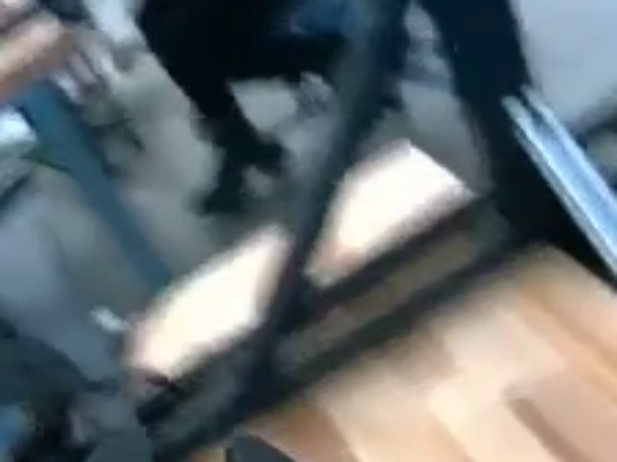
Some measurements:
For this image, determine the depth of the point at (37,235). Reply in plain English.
The camera is 2.46 metres from the point at (37,235).
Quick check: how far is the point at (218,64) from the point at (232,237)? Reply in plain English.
0.42 metres or so.
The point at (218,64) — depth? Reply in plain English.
Close to 2.11 metres.
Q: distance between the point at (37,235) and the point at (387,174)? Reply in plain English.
Just about 1.90 metres.
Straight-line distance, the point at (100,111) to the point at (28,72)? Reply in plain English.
They're about 1.50 metres apart.
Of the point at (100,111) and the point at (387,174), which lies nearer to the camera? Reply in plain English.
The point at (387,174), it seems.
